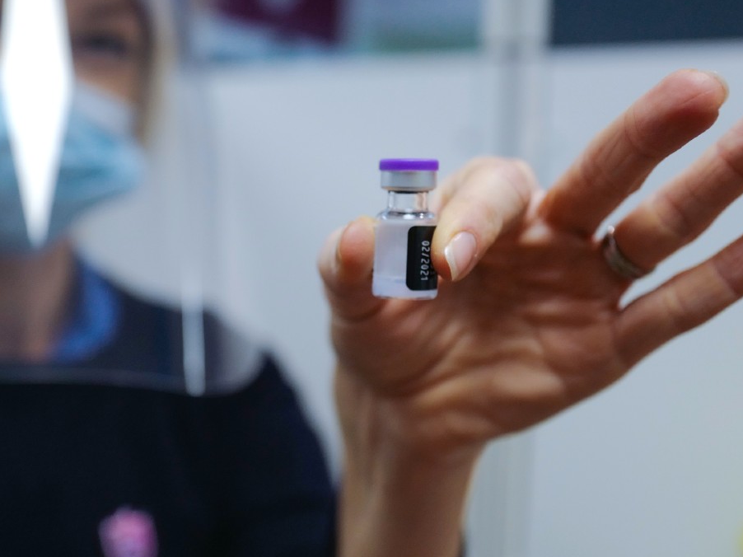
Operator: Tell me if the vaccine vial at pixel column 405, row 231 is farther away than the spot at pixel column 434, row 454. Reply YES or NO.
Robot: NO.
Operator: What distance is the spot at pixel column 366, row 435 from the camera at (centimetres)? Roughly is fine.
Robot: 49 cm.
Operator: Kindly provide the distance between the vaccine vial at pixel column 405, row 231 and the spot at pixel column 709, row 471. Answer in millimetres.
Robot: 174 mm.
